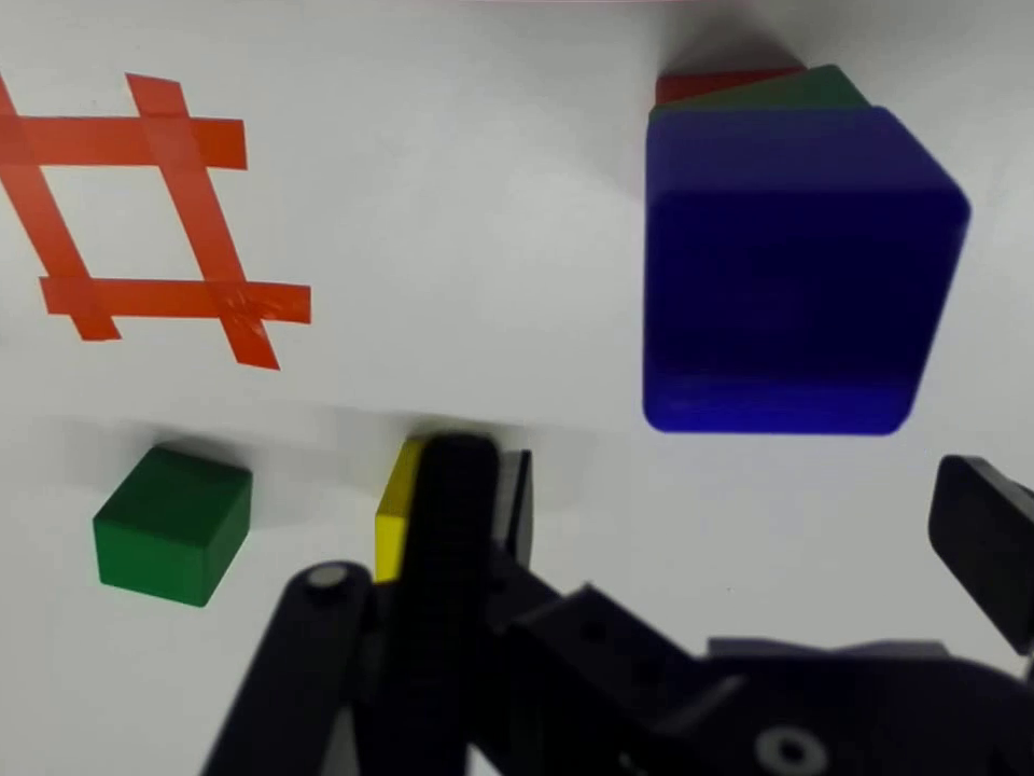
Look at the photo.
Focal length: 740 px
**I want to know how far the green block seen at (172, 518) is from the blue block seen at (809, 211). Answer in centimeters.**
32.8 cm.

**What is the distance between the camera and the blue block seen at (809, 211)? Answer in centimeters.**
11.5 cm.

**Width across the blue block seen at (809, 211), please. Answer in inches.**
1.9 in.

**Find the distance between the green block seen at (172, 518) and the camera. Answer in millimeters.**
338 mm.

